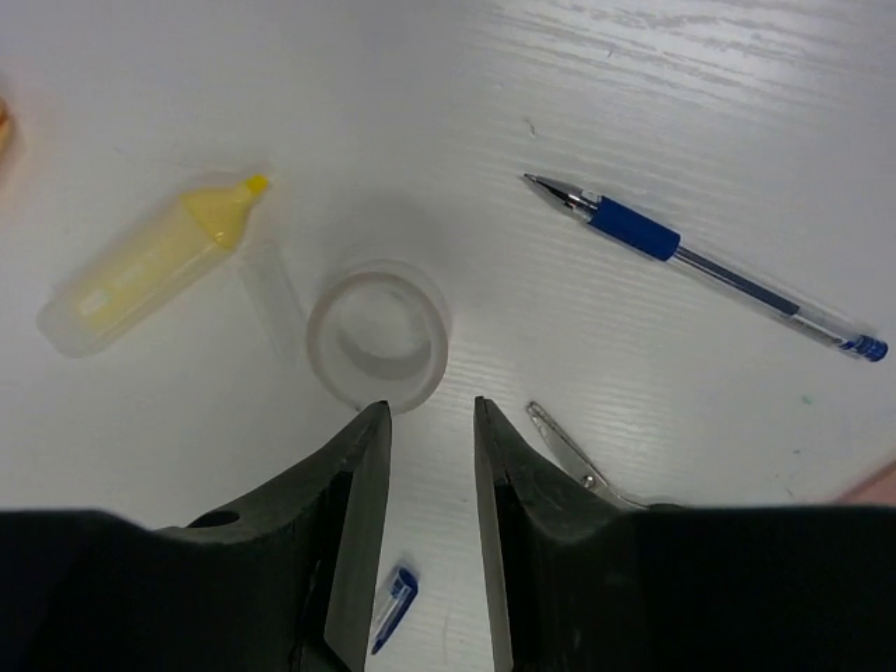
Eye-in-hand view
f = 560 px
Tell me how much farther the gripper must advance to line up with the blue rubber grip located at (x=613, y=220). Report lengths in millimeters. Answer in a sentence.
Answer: For the fingertips to be even with the blue rubber grip located at (x=613, y=220), the arm must advance 65 mm.
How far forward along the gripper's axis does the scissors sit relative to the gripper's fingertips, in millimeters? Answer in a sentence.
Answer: The axial distance from the jaws to the scissors is 23 mm.
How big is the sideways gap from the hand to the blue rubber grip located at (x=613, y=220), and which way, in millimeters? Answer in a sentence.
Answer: Seen from the wrist camera, the blue rubber grip located at (x=613, y=220) is offset from the fingertips by 59 mm to the right.
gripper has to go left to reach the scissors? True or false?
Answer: False.
